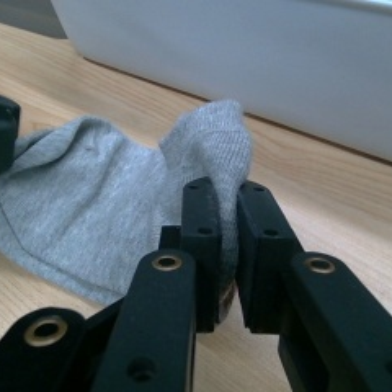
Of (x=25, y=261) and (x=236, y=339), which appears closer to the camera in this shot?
(x=236, y=339)

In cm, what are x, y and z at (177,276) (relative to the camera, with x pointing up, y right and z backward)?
(-1.5, -0.3, -6.6)

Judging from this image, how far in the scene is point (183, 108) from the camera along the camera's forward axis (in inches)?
8.69

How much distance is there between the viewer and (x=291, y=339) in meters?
0.071

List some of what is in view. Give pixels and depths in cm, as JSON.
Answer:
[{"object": "sock", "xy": [85, 203], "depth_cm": 17.3}]

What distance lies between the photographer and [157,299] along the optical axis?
0.199 ft

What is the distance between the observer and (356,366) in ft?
0.154

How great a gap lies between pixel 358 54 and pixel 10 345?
15.1cm

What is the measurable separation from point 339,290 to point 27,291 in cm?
14.2

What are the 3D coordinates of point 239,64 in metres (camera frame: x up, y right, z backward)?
(0.067, 0.022, -0.181)

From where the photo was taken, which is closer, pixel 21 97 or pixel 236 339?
pixel 236 339

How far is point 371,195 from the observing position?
17.2cm

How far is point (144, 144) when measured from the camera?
0.671 feet

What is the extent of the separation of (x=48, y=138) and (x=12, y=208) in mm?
40

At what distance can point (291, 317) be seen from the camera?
71 mm

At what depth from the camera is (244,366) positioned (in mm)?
133

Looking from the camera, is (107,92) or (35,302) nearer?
(35,302)

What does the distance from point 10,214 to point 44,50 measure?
0.542 feet
